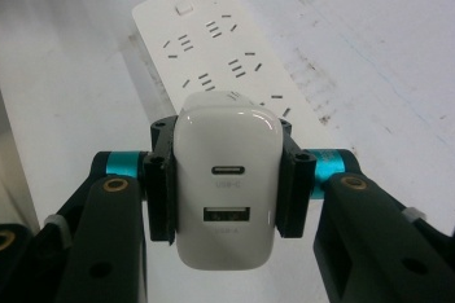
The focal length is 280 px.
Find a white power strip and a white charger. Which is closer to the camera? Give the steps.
White power strip: pixel (211, 53), depth ≈ 21.6 cm
White charger: pixel (228, 132), depth ≈ 8.8 cm
Depths: 8.8 < 21.6
Answer: white charger
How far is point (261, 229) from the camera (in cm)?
9.8
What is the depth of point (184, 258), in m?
0.103
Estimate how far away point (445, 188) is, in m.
0.189
